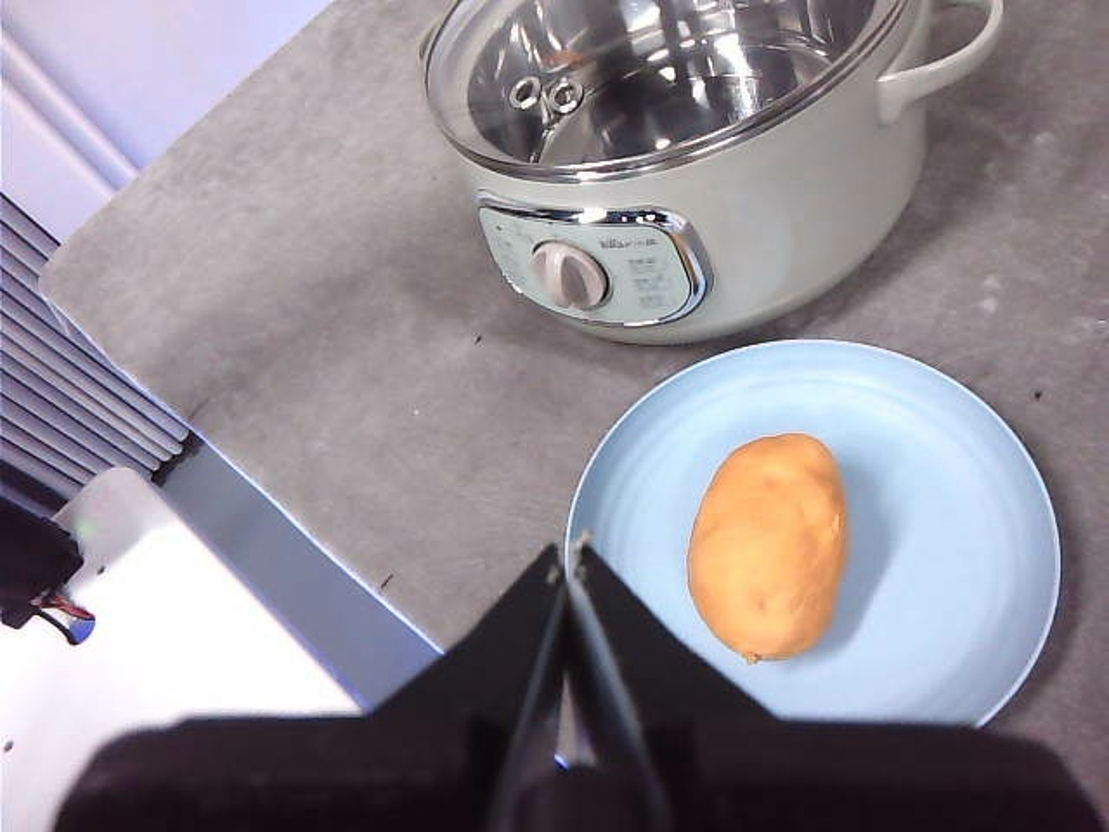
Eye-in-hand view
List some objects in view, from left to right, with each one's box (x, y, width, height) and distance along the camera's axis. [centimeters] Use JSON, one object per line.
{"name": "white electric cooking pot", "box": [421, 0, 582, 343], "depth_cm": 32.4}
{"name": "light blue plate", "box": [567, 341, 493, 384], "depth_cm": 31.8}
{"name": "orange potato", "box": [688, 433, 159, 229], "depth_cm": 29.5}

